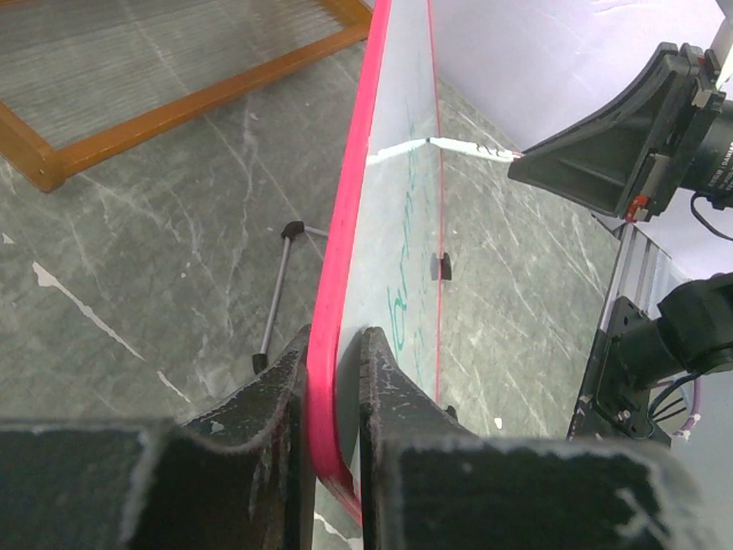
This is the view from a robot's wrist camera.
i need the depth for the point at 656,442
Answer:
Somewhere near 20.7 inches.
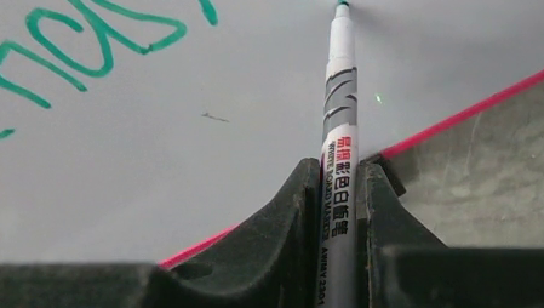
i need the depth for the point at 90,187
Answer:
Somewhere near 9.2 inches.
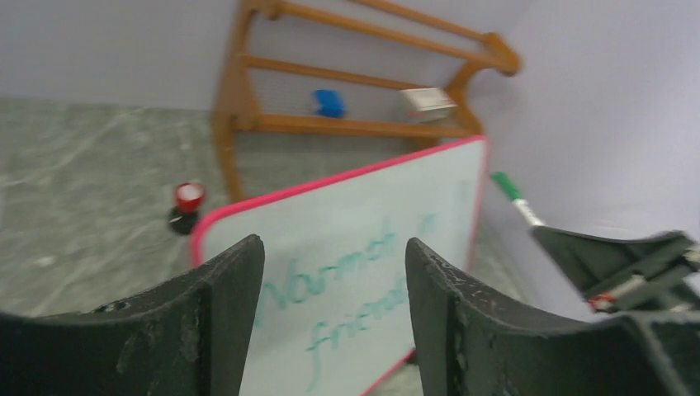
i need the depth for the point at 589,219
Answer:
Somewhere near 27.1 inches.
